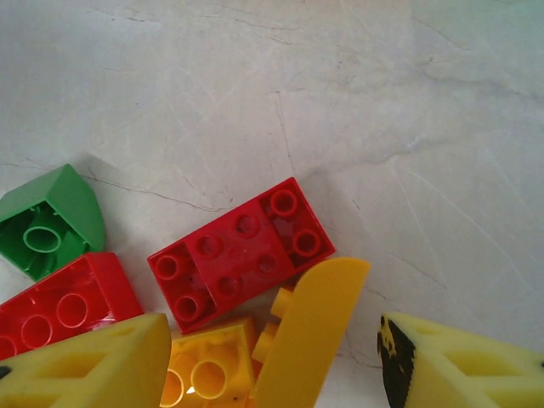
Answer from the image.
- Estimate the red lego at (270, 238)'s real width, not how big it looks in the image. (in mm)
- 31 mm
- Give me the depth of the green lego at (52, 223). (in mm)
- 131 mm
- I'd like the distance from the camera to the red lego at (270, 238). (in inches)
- 4.7 in
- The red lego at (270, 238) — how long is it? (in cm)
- 6.2 cm
